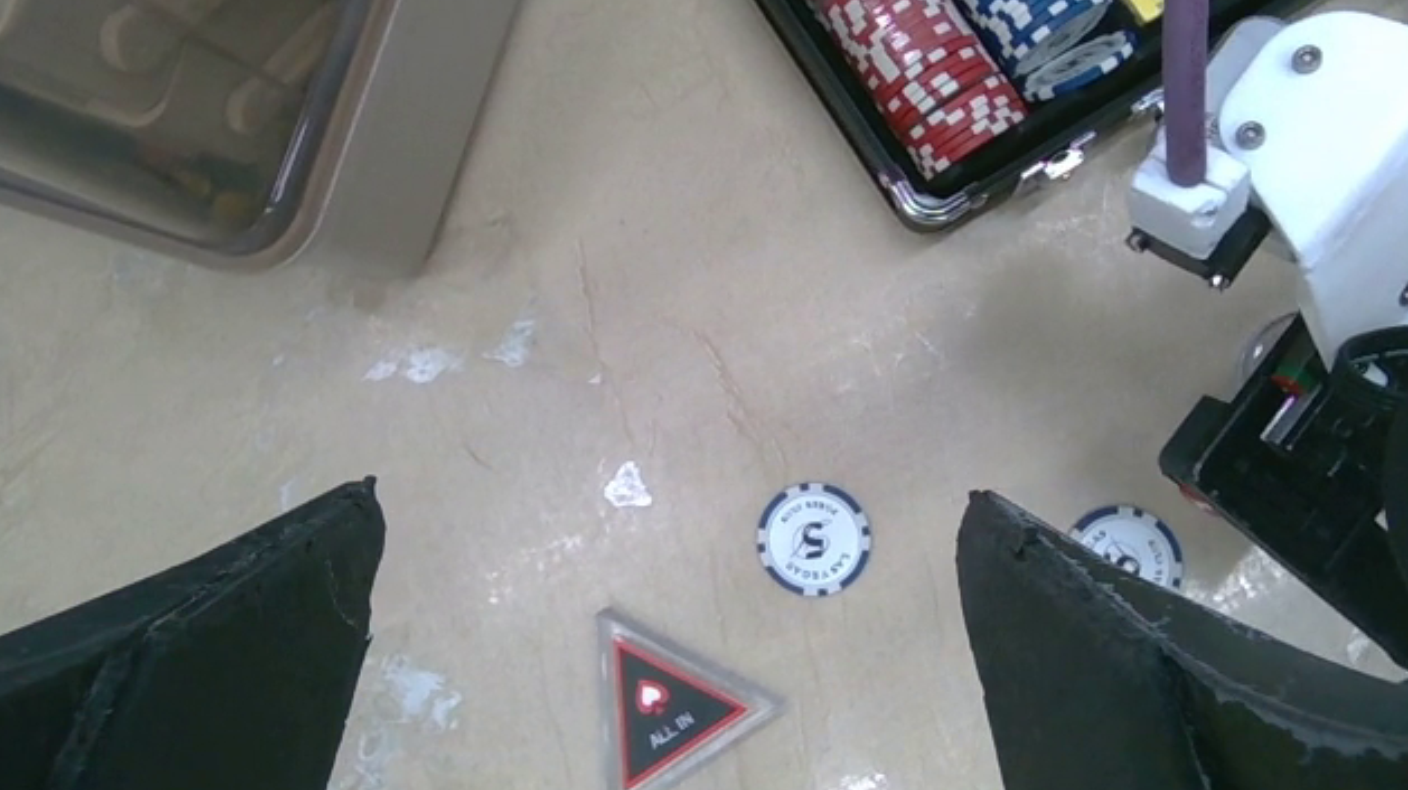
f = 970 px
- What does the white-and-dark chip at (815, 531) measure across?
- 4.0 centimeters
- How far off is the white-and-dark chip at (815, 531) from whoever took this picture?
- 34.4 centimeters
